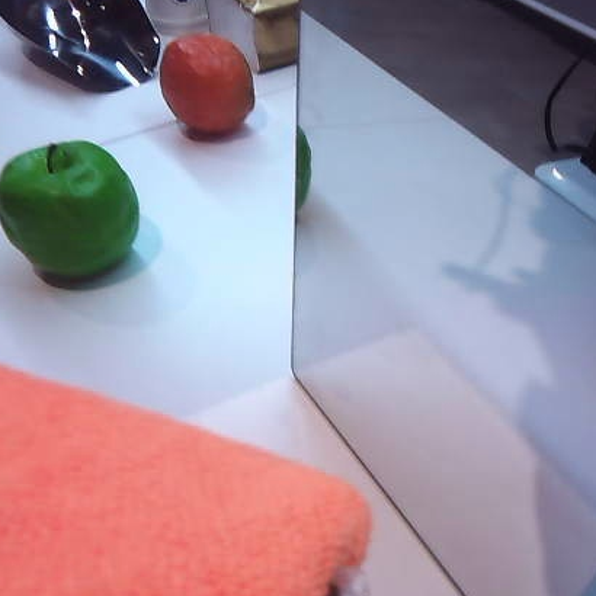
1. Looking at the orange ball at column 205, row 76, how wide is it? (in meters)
The width across the orange ball at column 205, row 76 works out to 0.071 m.
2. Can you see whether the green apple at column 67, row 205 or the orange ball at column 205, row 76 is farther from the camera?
Measured from the camera, the farther of the green apple at column 67, row 205 and the orange ball at column 205, row 76 is the orange ball.
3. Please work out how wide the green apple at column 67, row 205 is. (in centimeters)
The green apple at column 67, row 205 is approximately 7.7 cm in width.
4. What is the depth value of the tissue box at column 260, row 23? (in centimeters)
The depth of the tissue box at column 260, row 23 is 60.1 cm.
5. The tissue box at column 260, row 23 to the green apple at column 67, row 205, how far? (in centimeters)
The segment joining the tissue box at column 260, row 23 and the green apple at column 67, row 205 has a length of 31.4 cm.
